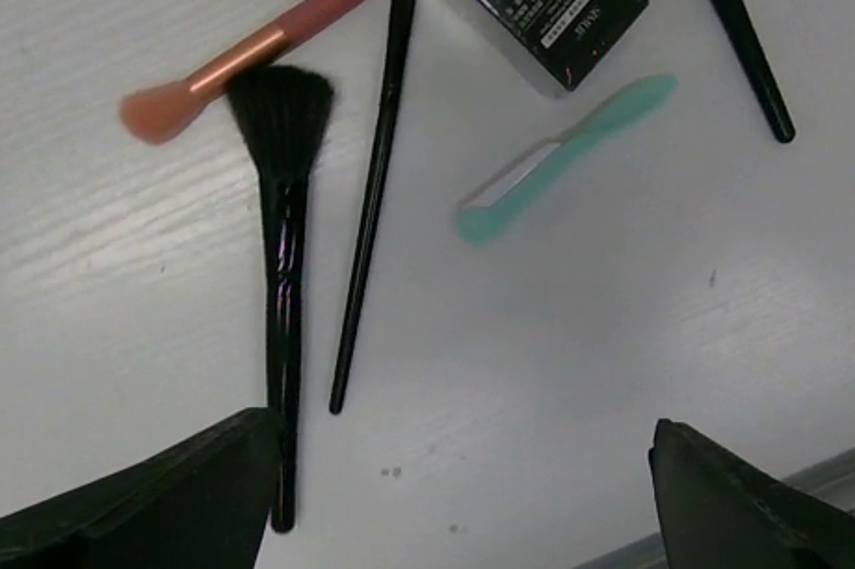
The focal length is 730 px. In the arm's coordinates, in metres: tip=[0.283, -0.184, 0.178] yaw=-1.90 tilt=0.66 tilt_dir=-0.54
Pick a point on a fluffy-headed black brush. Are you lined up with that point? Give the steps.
Fluffy-headed black brush: pixel (281, 103)
Going straight down, the gripper lands at: (416, 300)
Error right in the picture: about -0.048 m
Error up in the picture: about 0.076 m
Picture right, in the arm's axes = (cos(yaw), sin(yaw)) = (cos(-1.90), sin(-1.90)) = (-0.323, -0.946)
Picture up, in the arm's axes = (-sin(yaw), cos(yaw)) = (0.946, -0.323)
Move = error right * picture right + error up * picture up = -0.048 * (-0.323, -0.946) + 0.076 * (0.946, -0.323) = (0.087, 0.021) m
New position = tip + move = (0.283, -0.184) + (0.087, 0.021) = (0.370, -0.163) m
Distance to move = sqrt(0.087^2 + 0.021^2) = 0.089 m
Lined up (within 0.02 m)? 0.089 >= 0.02, so no
